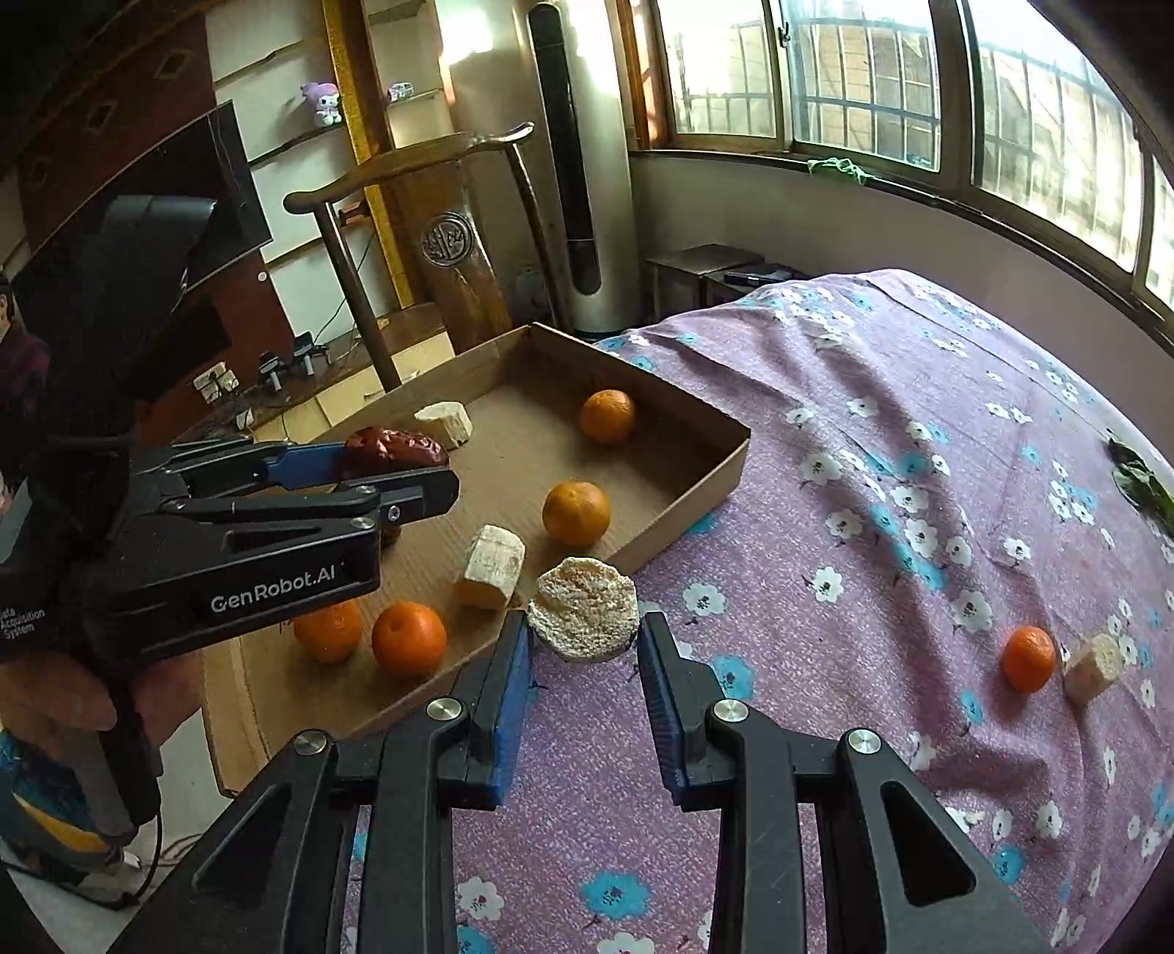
Should the camera swing left or right to carry the purple flowered cloth at <881, 514> away from the centre of the view? Answer: left
Suppose the image is cut down the middle and the two halves trade places. Would the part of the purple flowered cloth at <881, 514> then sit in the left-hand half? Answer: yes
